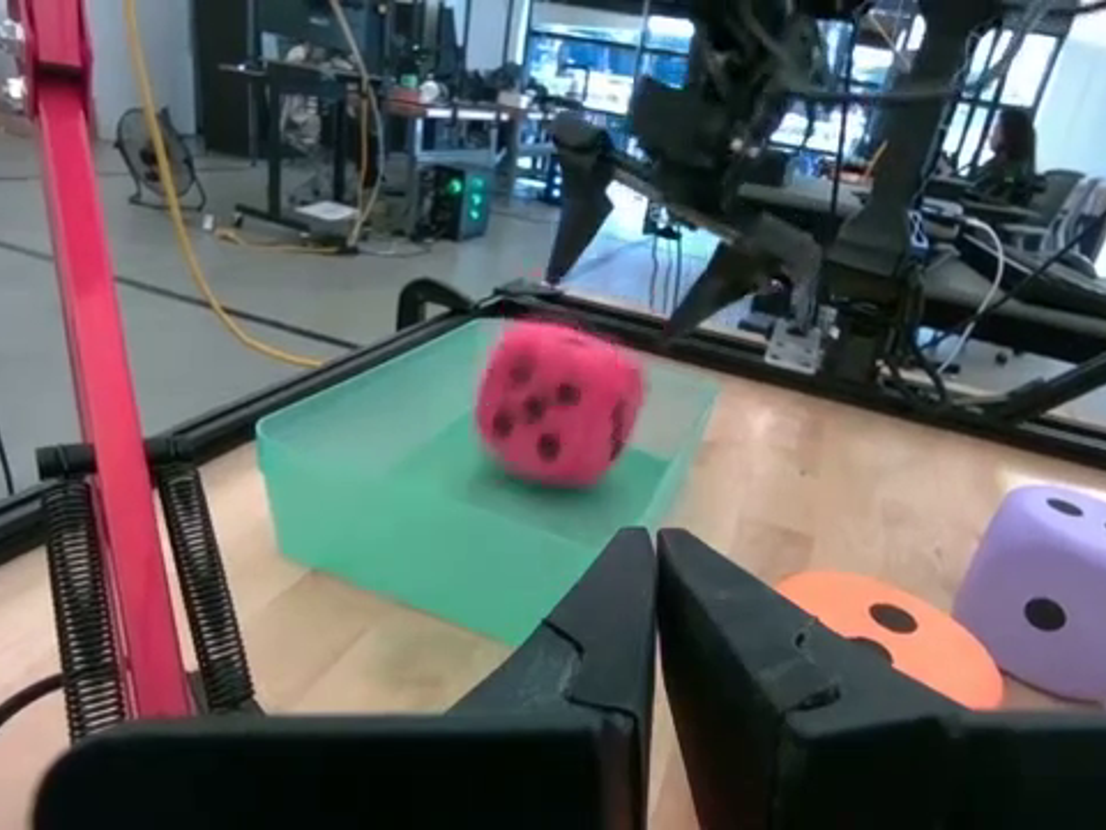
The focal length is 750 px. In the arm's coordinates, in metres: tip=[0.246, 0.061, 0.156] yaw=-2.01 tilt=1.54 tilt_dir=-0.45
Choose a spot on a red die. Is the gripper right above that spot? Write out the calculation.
Red die: at (561, 404)
Where the gripper would land: below the picture
Gap right in the picture ≈ -0.009 m
Gap up in the picture ≈ 0.327 m
Picture right, in the arm's axes = (cos(yaw), sin(yaw)) = (cos(-2.01), sin(-2.01)) = (-0.425, -0.905)
Picture up, in the arm's axes = (-sin(yaw), cos(yaw)) = (0.905, -0.425)
Move = gap right × picture right + gap up × picture up = -0.009 × (-0.425, -0.905) + 0.327 × (0.905, -0.425) = (0.300, -0.131) m
Target = tip + move = (0.246, 0.061) + (0.300, -0.131) = (0.546, -0.070) m
Length of the move = √(0.300² + (-0.131)²) = 0.327 m
Lined up (within 0.02 m)? 0.327 ≥ 0.02, so no
